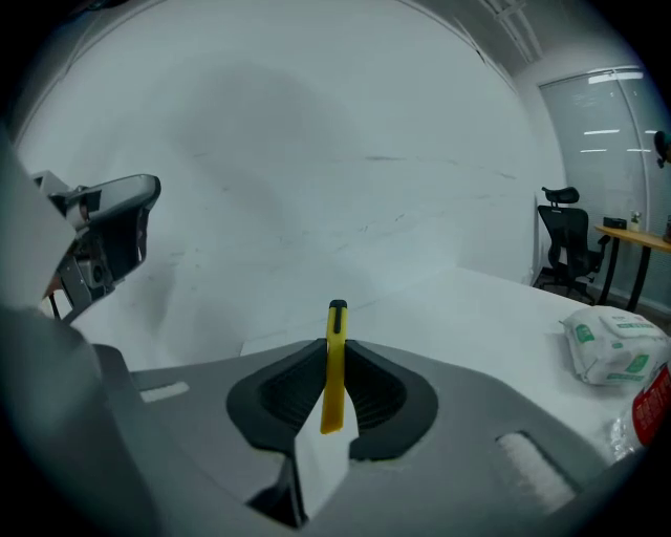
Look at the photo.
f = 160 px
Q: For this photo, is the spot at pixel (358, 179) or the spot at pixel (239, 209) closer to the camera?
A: spot at pixel (239, 209)
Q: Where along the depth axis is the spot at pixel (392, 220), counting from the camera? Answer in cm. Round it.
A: 33
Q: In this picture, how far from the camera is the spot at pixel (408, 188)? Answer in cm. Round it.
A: 32
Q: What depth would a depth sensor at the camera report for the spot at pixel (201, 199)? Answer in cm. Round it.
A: 21
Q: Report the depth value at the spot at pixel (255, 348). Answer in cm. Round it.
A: 29
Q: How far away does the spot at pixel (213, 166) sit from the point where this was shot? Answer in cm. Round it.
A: 21
